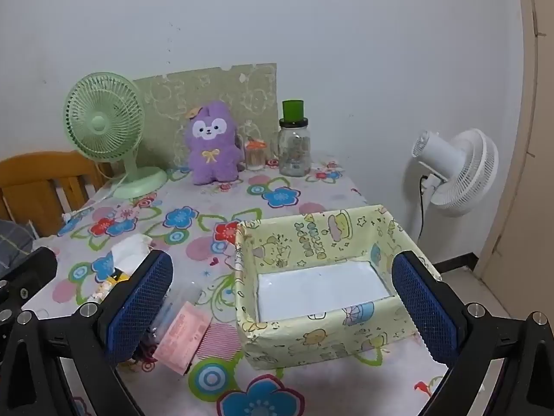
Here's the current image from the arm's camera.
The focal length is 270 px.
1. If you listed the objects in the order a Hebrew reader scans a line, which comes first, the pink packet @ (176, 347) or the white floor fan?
The white floor fan.
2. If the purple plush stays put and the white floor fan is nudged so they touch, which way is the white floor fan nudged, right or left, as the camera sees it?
Left.
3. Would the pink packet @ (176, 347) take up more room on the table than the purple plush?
No.
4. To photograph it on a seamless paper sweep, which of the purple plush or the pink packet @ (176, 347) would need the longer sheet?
The purple plush.
